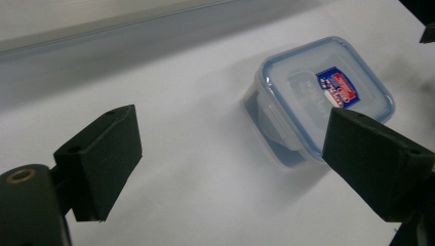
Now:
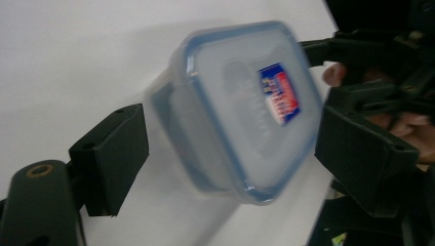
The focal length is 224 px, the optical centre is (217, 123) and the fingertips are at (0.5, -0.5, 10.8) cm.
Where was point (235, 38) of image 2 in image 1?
[296, 56]
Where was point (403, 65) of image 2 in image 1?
out of view
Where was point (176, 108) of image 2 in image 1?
[261, 104]
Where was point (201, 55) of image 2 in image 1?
[273, 71]
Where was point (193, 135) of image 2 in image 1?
[273, 120]
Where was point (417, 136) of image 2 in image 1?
out of view
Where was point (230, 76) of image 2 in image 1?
[294, 80]
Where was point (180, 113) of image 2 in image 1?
[263, 106]
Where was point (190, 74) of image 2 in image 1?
[267, 83]
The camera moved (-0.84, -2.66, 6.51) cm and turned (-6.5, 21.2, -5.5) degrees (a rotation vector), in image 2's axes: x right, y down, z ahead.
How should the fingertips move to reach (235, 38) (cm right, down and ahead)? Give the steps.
Match in image 1: (296, 56)
Lens distortion: small
Without the rotation = (296, 56) rotated by (6.5, -21.2, 5.5) degrees = (218, 36)
Parallax in x = 218 - 235 = -17 px
Pixels from centre = 218 - 217 = 1 px
Depth = (focal length · move right - pixels from centre · move ahead) / parallax = (224 · (-0.84) - 1 · 6.51) / (-17) = (-188.16 - 6.51) / (-17) = -194.67 / (-17) = 11.5 cm
Right of the camera = (x - centre x) · depth / focal length = (235 - 217) · 11.5 / 224 = 0.9 cm
Down from the camera = (y - centre y) · depth / focal length = (38 - 123) · 11.5 / 224 = -4.4 cm
From the fingertips = (right, down, depth) - fingertips = (0.9, -4.4, 11.5) - (0.5, -0.5, 10.8) = (0.4, -3.9, 0.7) cm
Is that point where the fingertips would close? no
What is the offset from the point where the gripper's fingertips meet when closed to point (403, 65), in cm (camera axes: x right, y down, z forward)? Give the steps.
Match in image 1: out of view, so can't triangulate
Depth ≈ 16.9 cm
Right of the camera ≈ 14.2 cm
Down from the camera ≈ -4.5 cm
From the fingertips = (right, down, depth) - fingertips = (14.2, -4.5, 16.9) - (0.5, -0.5, 10.8) = (13.7, -4.0, 6.1) cm
Is that point where the fingertips would close? no
